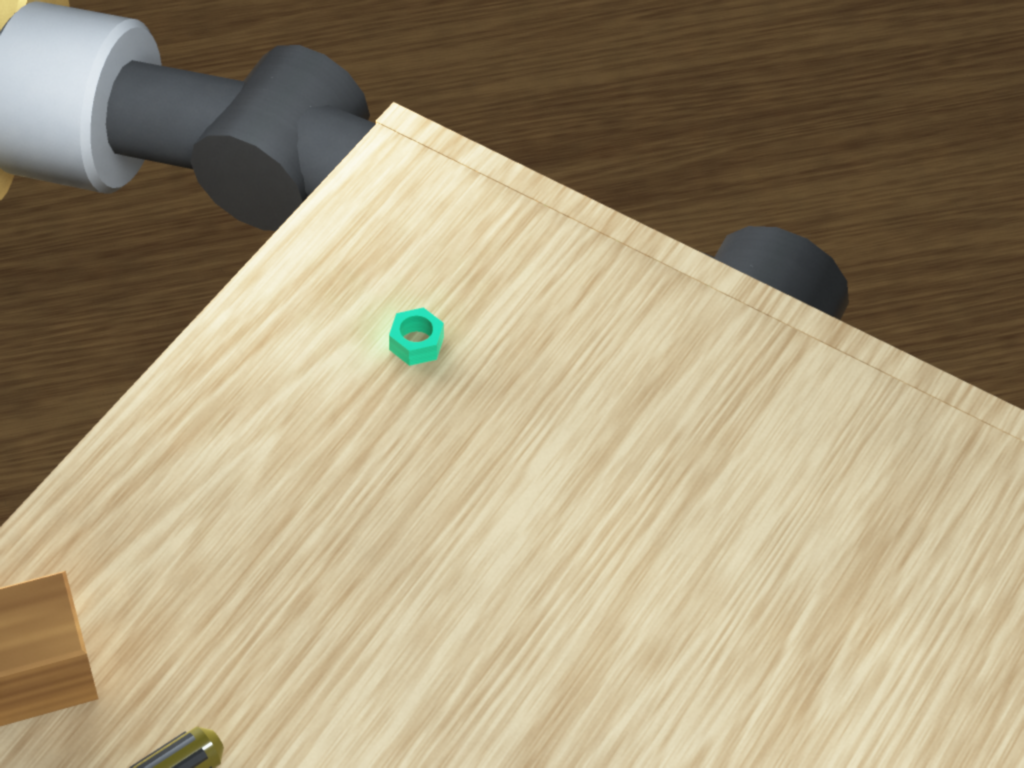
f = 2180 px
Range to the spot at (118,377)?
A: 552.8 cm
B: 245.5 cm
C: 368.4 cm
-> B
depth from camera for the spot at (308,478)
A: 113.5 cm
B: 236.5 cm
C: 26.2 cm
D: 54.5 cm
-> D
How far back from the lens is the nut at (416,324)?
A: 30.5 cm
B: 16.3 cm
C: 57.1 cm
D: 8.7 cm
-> C
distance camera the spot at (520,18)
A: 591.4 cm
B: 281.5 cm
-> B
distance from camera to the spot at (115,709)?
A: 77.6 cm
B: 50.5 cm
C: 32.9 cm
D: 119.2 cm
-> B
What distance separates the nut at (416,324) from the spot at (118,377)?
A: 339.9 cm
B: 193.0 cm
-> B
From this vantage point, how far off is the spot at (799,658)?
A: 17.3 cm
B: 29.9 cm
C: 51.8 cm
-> C
